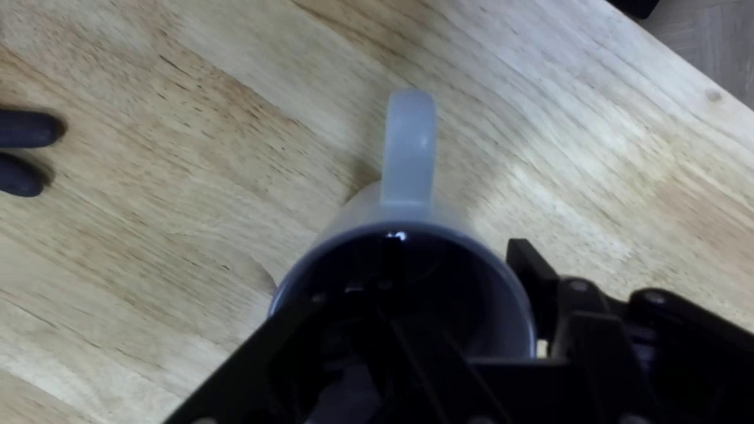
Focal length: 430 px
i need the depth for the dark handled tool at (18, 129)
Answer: roughly 23.9 cm
